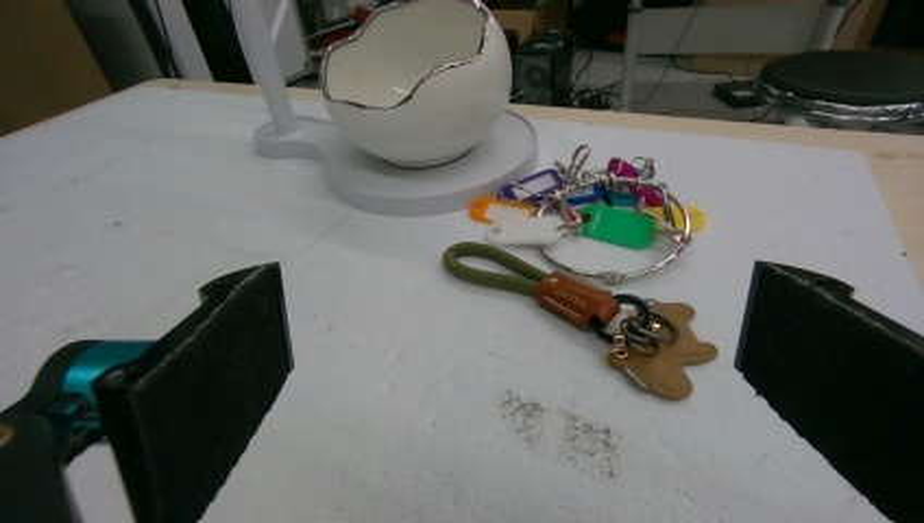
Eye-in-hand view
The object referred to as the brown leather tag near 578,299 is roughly 4 cm long.
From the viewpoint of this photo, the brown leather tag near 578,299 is 23 cm away.
